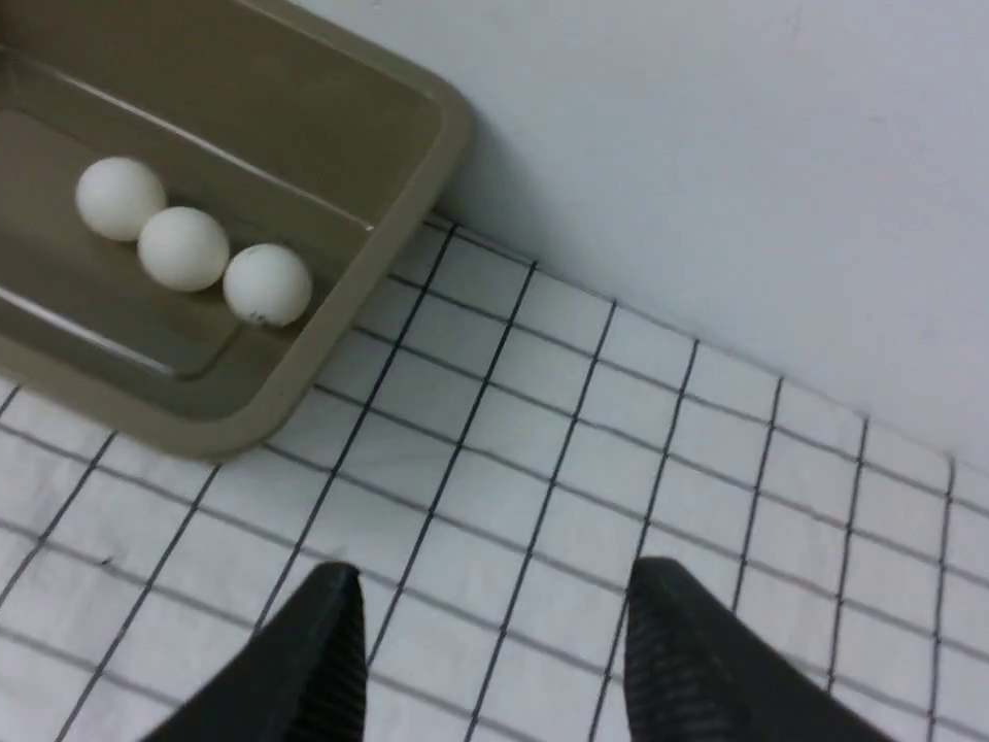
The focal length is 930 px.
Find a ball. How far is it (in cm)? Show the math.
Position in the image: (184, 240)
Endpoints: (137, 249), (229, 249)
Size in pixels = 229 - 137 = 92 px
Actual size: about 4.0 cm
Depth = focal length * actual size / size in pixels = 930 * 4.0 / 92 = 40.4 cm
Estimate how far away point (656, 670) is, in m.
0.104
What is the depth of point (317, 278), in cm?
47.2
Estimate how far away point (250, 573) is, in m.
0.397
